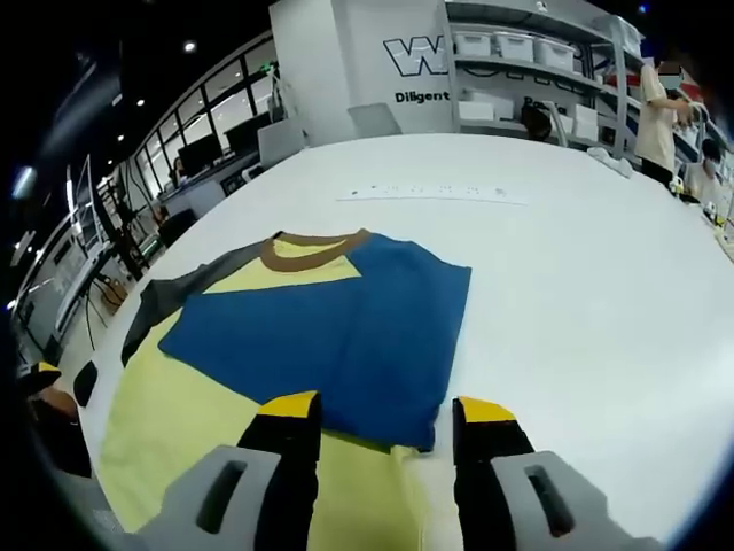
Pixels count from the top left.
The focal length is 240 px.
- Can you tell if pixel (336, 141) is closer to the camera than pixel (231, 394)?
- no
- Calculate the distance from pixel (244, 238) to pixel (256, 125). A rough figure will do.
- approx. 317 centimeters
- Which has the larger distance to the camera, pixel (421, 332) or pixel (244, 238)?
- pixel (244, 238)
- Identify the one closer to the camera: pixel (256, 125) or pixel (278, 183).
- pixel (278, 183)
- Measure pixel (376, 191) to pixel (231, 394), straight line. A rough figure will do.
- approx. 34 centimeters
